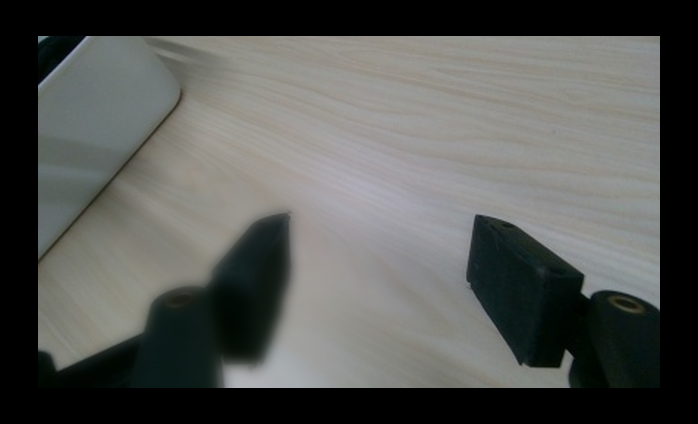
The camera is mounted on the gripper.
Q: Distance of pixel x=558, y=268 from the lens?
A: 0.068 m
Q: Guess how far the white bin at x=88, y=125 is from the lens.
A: 0.278 m
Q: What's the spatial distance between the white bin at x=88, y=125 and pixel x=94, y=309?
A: 0.159 m
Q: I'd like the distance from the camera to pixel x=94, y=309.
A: 0.259 m
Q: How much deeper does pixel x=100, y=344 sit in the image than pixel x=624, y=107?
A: 0.035 m
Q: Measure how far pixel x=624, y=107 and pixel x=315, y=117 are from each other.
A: 0.223 m
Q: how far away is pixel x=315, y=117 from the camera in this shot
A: 0.282 m
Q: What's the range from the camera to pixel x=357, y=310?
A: 0.201 m
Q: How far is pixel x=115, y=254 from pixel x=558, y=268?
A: 0.329 m
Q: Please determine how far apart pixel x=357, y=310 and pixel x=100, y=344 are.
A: 0.204 m
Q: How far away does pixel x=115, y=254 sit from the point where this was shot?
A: 0.279 m
